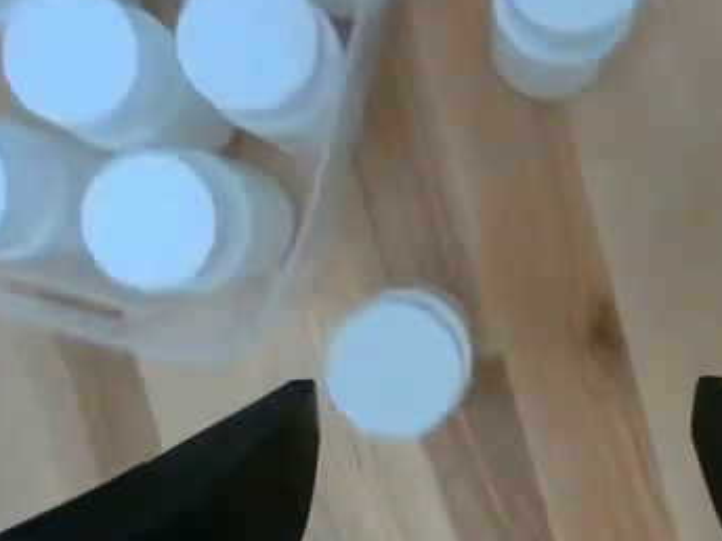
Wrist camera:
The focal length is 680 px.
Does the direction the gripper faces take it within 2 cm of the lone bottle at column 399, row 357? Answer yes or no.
no
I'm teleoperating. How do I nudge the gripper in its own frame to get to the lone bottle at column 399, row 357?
left 2.4 cm, down 2.0 cm, forward 6.3 cm
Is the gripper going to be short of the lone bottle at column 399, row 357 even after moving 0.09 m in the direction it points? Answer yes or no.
no
